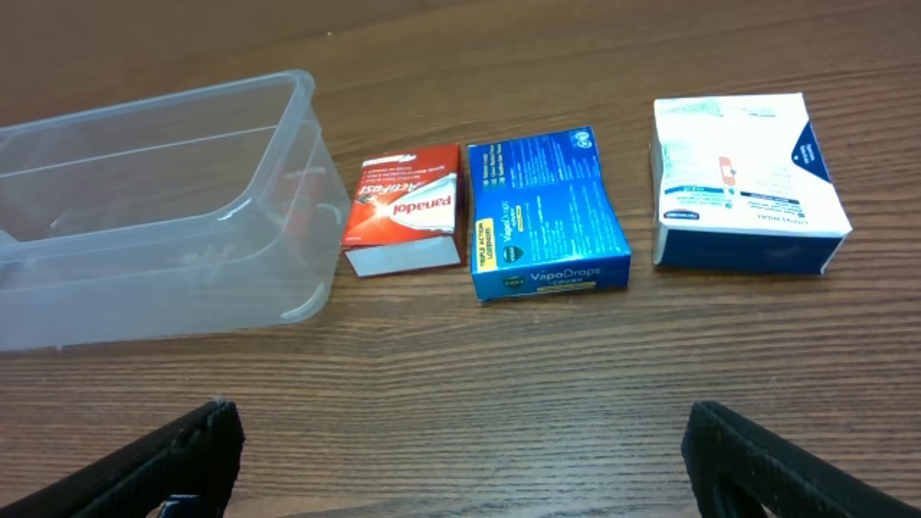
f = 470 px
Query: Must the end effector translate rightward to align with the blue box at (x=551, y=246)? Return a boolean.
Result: true
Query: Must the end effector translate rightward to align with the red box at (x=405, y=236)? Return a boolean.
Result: false
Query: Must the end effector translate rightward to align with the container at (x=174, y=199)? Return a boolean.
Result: false
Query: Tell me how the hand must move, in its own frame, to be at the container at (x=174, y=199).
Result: 21.9 cm to the left / 3.7 cm down / 27.1 cm forward
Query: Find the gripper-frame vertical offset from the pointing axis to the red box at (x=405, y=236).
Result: 3.2 cm down
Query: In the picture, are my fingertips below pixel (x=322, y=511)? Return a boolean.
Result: false
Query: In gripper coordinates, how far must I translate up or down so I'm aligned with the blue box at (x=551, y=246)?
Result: 2.5 cm down
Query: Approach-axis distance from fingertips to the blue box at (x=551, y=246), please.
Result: around 15.3 cm
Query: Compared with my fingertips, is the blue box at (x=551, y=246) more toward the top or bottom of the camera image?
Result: top
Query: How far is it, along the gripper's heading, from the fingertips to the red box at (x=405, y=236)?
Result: around 18.3 cm
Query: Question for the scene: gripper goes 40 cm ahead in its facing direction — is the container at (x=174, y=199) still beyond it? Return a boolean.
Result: false
